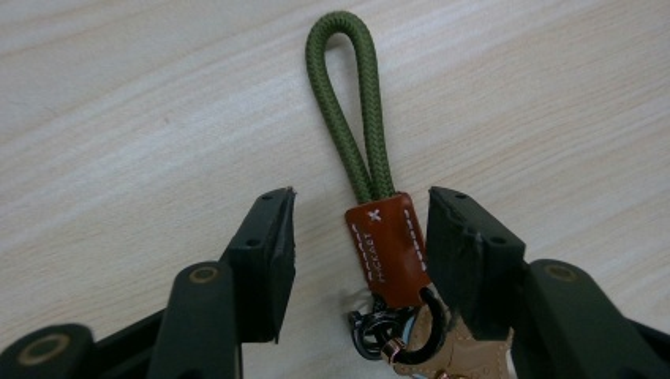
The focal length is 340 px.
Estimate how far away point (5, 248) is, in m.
0.12
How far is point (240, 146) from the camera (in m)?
0.13
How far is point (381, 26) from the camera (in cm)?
13.1
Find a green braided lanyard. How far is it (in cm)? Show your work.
Location: (373, 185)
Edge pixels: (321, 111), (380, 103)
Span in the image = √((380 - 321)² + (111 - 103)²) = 60 px
Physical span ≈ 2.2 cm
Depth = focal length · physical span / span in the image = 340 · 2.2 / 60 = 12.5 cm
